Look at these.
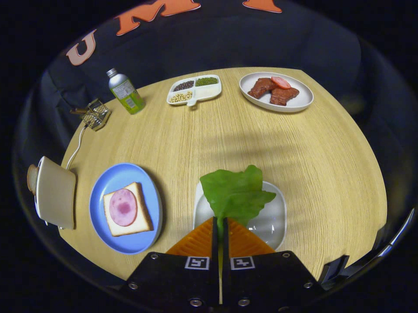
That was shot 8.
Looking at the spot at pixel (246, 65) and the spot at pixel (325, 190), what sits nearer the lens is the spot at pixel (325, 190).
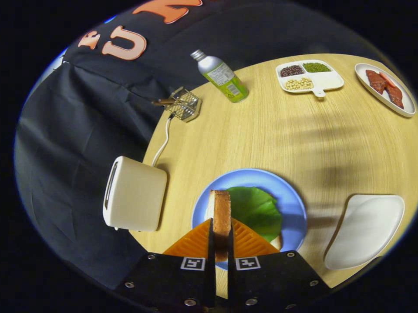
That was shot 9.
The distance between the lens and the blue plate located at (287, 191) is 17.8 cm.
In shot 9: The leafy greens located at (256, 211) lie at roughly 18.3 cm from the camera.
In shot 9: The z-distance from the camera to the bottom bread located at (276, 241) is 15.5 cm.
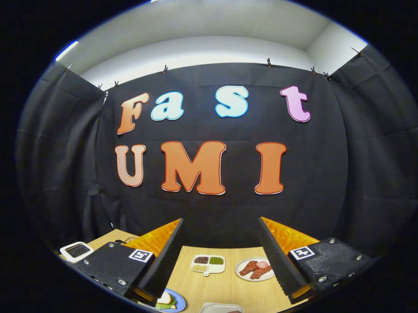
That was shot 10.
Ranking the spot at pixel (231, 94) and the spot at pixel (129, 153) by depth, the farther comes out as the spot at pixel (129, 153).
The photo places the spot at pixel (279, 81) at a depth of 68.4 cm.
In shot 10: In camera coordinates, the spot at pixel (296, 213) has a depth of 61.2 cm.
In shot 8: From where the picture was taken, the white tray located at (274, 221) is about 17.2 cm away.
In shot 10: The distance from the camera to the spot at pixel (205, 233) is 70.8 cm.
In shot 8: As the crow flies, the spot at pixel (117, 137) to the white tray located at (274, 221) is 45.0 cm.
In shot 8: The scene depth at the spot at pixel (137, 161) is 29.7 cm.
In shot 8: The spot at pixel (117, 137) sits 36.3 cm from the camera.
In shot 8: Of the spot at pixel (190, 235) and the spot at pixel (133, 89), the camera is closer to the spot at pixel (190, 235).
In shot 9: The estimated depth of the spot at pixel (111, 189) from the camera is 29.1 cm.
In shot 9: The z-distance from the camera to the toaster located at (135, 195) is 32.4 cm.
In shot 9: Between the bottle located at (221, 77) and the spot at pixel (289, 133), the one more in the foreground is the spot at pixel (289, 133).
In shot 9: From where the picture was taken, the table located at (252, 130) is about 29.7 cm away.
